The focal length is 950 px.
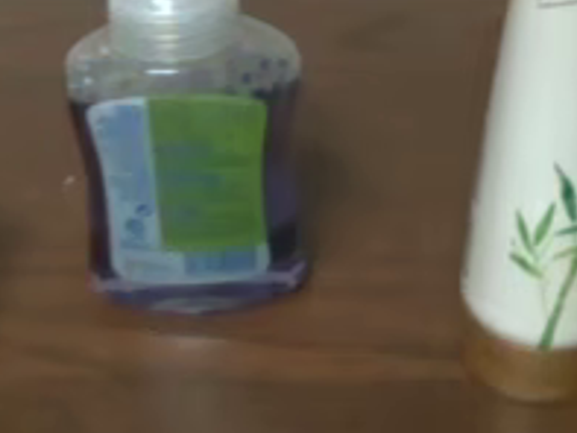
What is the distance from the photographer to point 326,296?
1.198ft

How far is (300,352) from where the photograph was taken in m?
0.343

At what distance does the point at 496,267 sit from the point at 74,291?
0.536 feet

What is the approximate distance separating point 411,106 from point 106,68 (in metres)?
0.211

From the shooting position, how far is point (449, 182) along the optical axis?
42.3cm

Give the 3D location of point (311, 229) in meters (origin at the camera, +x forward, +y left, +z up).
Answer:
(0.398, -0.009, -0.005)

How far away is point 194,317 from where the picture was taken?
357 millimetres

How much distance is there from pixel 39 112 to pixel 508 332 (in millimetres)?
273

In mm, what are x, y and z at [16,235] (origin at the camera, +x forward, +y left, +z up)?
(396, 115, -8)

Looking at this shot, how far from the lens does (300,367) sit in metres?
0.338

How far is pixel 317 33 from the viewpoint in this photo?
539 mm

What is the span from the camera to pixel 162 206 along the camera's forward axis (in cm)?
32.6

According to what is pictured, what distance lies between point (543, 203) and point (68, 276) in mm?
190

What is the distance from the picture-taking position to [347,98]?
0.482 metres

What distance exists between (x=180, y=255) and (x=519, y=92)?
0.457 ft

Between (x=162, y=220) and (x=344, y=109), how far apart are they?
0.167m

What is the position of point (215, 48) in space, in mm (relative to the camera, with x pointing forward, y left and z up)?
(294, 23, 53)

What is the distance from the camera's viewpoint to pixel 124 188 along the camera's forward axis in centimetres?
32.2
